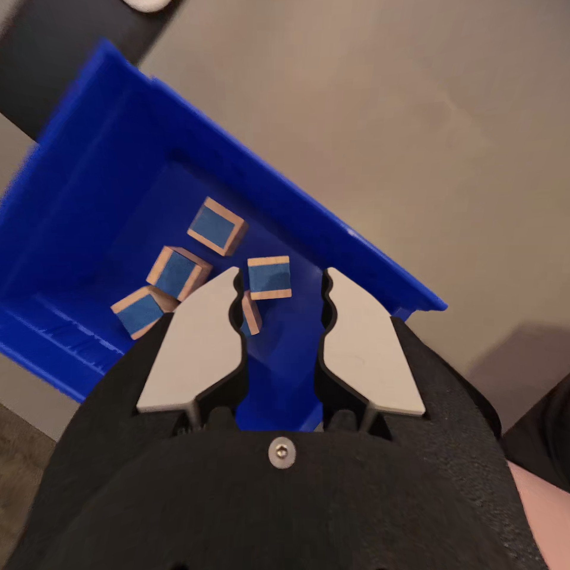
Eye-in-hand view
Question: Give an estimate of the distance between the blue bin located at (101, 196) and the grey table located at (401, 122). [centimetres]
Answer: The distance is about 30 cm.

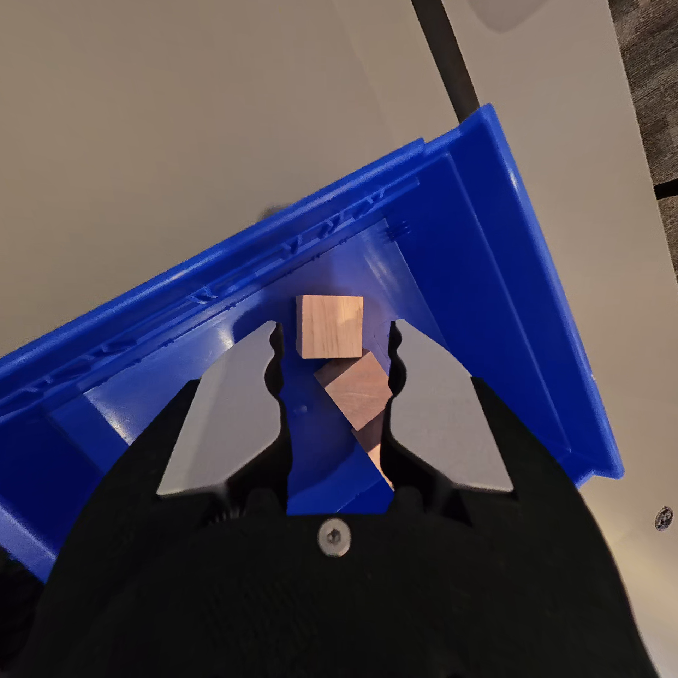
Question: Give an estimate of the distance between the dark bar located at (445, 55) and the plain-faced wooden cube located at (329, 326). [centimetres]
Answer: The distance is about 23 cm.

